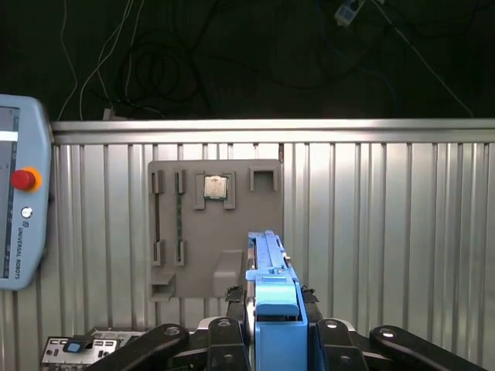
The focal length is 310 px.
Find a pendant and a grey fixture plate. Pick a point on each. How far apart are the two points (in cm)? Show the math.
Pendant: pixel (23, 201), depth ≈ 45.4 cm
Grey fixture plate: pixel (231, 224), depth ≈ 47.5 cm
Gap across the image ≈ 31.3 cm
Depth gap = 47.5 − 45.4 = 2.1 cm
Straight-line distance = √(gap across the image² + depth gap²) = √(31.3² + 2.1²) = 31.4 cm
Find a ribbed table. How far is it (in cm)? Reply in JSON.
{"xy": [387, 232], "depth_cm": 47.8}
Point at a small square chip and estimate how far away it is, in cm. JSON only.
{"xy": [215, 188], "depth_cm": 46.2}
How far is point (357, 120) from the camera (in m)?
0.470
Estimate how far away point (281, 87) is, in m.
1.280
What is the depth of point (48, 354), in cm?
36.3
